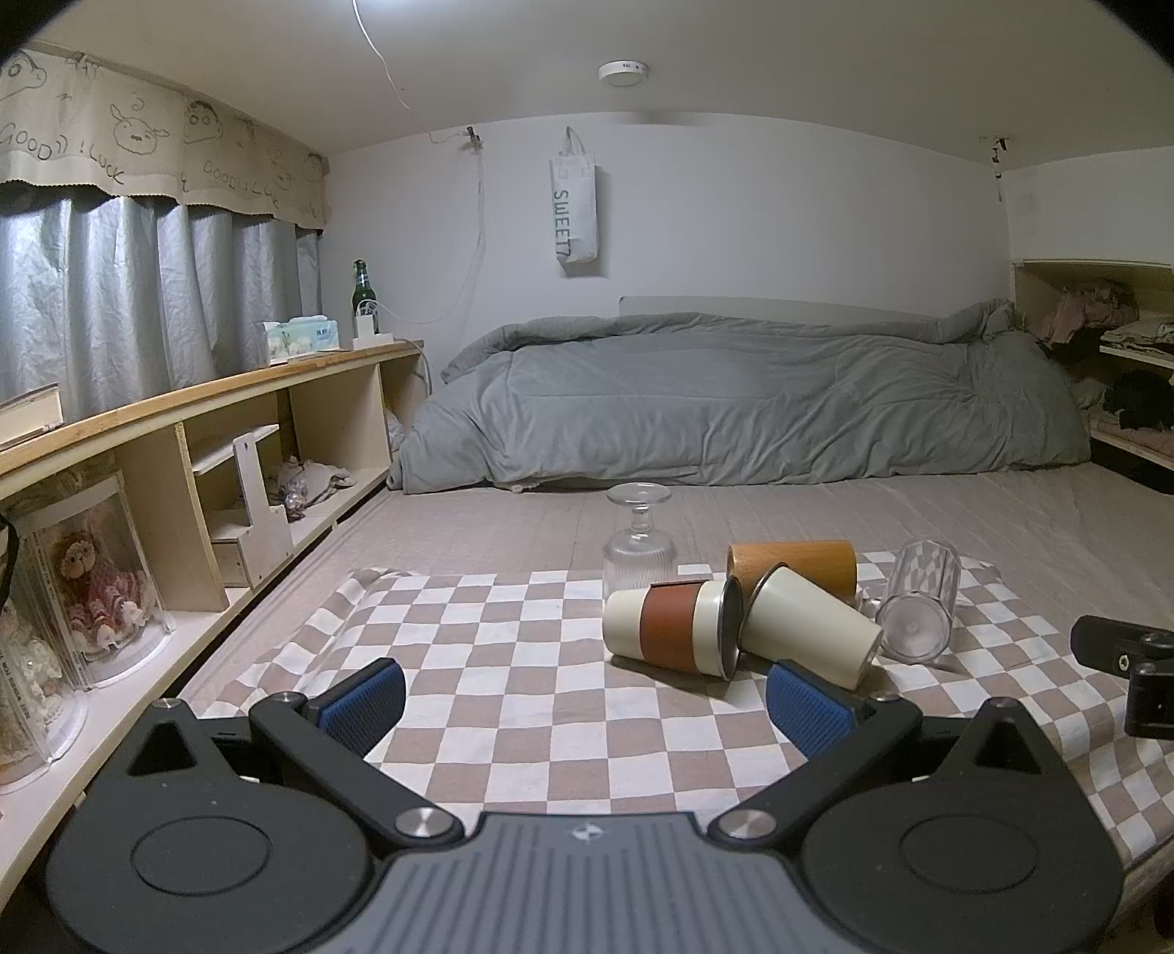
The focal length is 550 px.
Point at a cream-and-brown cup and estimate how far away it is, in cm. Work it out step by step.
Position in the image: (687, 624)
Edge pixels: (603, 613), (738, 630)
Size in the image = √((738 − 603)² + (630 − 613)²) = 136 px
Actual size ≈ 11.1 cm
Depth = focal length × actual size ÷ size in the image = 550 × 11.1 ÷ 136 = 44.9 cm
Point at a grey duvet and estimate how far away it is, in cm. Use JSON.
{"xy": [674, 398], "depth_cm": 116.8}
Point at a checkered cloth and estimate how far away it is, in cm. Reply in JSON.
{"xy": [523, 717], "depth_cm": 40.0}
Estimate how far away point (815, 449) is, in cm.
115.3
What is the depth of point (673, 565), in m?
0.512
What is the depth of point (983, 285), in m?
1.334
